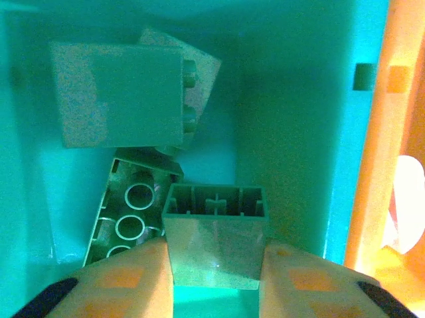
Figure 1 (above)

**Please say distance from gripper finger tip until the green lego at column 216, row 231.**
Measured from the fingertips, the green lego at column 216, row 231 is 2.0 cm away.

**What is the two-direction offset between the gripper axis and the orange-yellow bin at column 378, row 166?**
Pointing the fingers straight at the orange-yellow bin at column 378, row 166 calls for a shift of 5.0 cm right and 3.5 cm up.

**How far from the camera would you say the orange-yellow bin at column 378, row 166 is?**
The orange-yellow bin at column 378, row 166 has a depth from the camera of 7.9 cm.

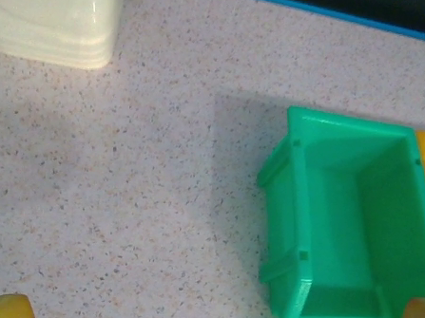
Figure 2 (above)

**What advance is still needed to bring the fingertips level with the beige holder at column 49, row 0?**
The axial distance from the jaws to the beige holder at column 49, row 0 is 25.3 cm.

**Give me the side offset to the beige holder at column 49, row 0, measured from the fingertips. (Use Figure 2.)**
The horizontal offset in the image from the tool tip to the beige holder at column 49, row 0 is 13.3 cm left.

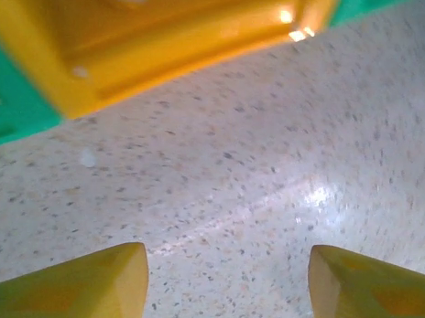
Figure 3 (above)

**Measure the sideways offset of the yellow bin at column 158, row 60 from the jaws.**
The TCP must translate sideways to align with the yellow bin at column 158, row 60, by 2.7 cm left.

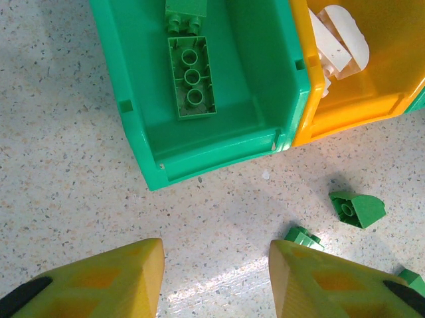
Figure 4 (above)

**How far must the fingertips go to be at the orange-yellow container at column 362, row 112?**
From the end effector fingertips to the orange-yellow container at column 362, row 112 it is 19.6 cm.

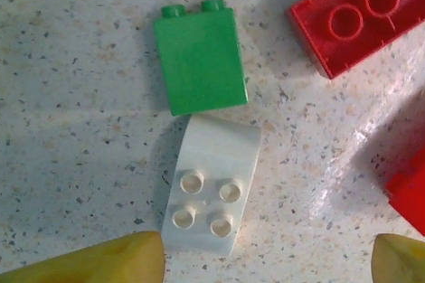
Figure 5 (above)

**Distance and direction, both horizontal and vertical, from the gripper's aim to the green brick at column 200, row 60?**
To center the green brick at column 200, row 60 on the tool axis, the gripper moves 2.7 cm left and 3.2 cm up.

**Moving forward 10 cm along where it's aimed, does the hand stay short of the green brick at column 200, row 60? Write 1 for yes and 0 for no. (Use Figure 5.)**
0

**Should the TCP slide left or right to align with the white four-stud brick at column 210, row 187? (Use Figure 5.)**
Horizontally, the white four-stud brick at column 210, row 187 is offset from the gripper to the left.

